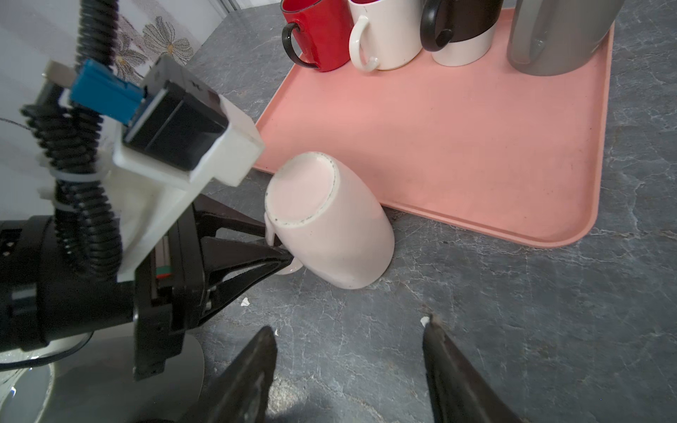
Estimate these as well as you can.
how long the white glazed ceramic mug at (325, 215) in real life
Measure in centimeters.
around 11.5cm
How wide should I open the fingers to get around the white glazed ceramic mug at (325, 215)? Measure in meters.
around 0.065m
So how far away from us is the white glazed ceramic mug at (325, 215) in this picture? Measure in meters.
around 0.141m
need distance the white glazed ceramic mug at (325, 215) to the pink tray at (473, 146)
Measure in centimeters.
around 17.6cm
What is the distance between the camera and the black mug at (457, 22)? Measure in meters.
around 0.240m
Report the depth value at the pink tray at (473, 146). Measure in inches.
around 9.2in
